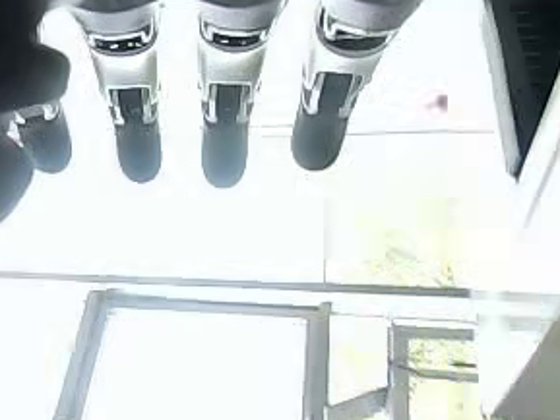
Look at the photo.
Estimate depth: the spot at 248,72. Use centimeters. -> It's 14.9 centimeters away.
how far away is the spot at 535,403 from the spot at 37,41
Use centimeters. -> Straight line: 52.6 centimeters.
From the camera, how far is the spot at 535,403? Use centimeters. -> 50.9 centimeters.
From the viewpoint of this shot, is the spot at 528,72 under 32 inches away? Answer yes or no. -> yes
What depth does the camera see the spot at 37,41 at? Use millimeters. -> Somewhere near 64 millimeters.
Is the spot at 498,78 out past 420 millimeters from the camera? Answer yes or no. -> yes
